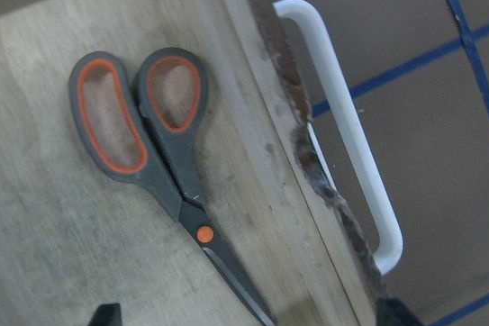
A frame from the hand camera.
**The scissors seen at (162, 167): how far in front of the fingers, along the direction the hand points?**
Roughly 8 centimetres ahead of the tips.

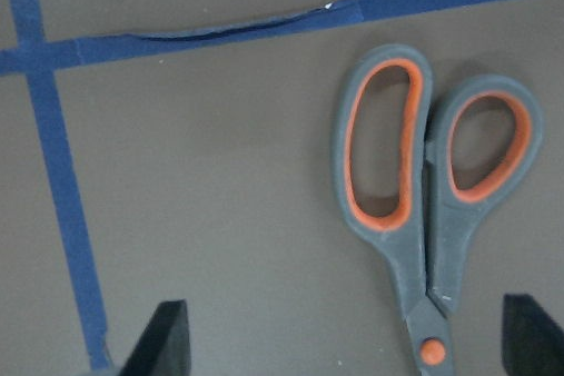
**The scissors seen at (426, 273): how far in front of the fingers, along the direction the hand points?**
Roughly 4 centimetres ahead of the tips.

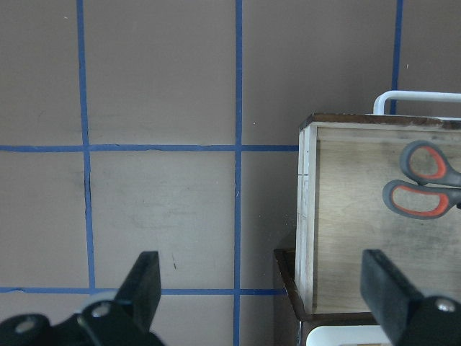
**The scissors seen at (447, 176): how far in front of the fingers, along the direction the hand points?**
Roughly 22 centimetres ahead of the tips.

